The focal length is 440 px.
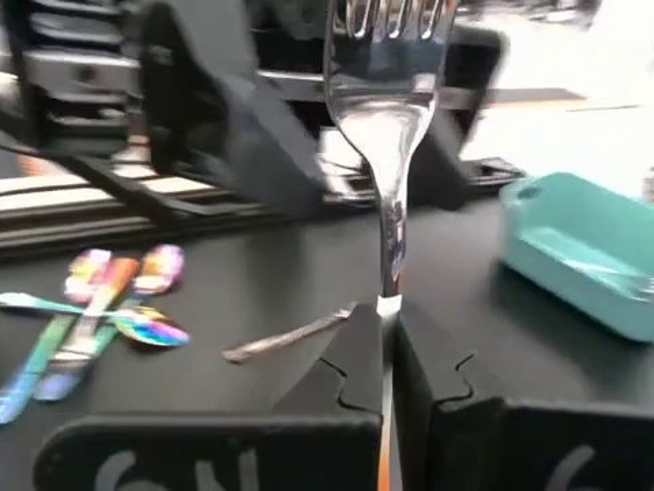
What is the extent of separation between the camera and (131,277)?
428mm

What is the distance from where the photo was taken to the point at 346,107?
4.03 inches

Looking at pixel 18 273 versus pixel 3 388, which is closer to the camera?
pixel 3 388

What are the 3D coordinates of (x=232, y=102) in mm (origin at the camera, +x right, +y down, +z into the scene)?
(-25, -38, 119)

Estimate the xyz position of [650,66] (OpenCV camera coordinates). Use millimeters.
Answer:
(2740, -1518, 3675)

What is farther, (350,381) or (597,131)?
(597,131)

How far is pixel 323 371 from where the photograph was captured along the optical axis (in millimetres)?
70

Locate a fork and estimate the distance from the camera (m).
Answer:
(383, 123), 0.101 m

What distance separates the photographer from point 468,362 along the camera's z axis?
0.242ft

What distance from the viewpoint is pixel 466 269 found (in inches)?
19.65

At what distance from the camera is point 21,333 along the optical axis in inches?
14.34

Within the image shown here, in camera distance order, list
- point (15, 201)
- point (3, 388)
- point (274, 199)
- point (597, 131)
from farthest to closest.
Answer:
point (597, 131), point (15, 201), point (3, 388), point (274, 199)

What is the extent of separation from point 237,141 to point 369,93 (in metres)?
0.039

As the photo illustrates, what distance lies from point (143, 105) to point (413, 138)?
88 millimetres

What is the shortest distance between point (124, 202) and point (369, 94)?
42.8cm

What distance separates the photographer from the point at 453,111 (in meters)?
0.202

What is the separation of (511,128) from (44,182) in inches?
141.25

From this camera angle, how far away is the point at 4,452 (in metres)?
0.285
